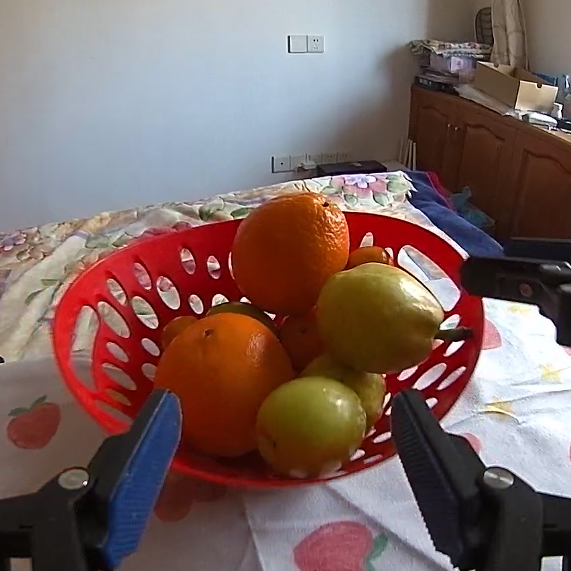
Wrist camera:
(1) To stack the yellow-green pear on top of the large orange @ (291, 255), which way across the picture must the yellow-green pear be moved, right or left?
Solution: Left
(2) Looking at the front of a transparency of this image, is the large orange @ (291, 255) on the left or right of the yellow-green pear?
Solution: Left
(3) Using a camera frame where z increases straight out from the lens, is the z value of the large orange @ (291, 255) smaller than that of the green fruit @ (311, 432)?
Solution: No
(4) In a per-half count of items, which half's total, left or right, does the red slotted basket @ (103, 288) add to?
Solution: Left
